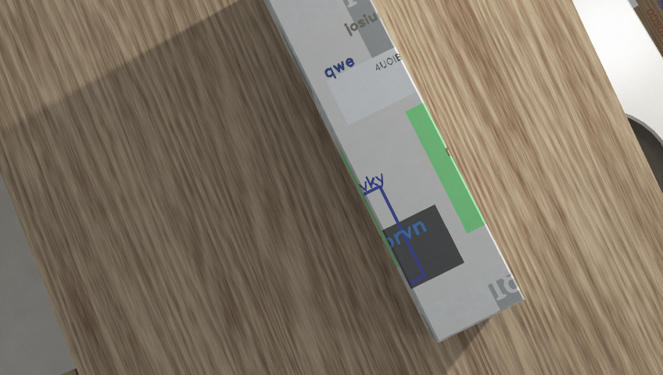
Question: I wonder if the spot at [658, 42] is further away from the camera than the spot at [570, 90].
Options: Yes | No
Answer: Yes

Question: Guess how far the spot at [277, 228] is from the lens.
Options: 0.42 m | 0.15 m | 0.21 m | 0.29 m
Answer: 0.42 m

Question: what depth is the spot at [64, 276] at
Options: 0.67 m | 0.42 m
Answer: 0.42 m

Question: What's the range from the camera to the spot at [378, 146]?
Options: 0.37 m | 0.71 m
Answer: 0.37 m

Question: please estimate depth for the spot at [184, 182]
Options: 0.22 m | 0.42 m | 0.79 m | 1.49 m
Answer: 0.42 m

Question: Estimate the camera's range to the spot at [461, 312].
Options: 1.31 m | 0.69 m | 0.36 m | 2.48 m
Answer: 0.36 m

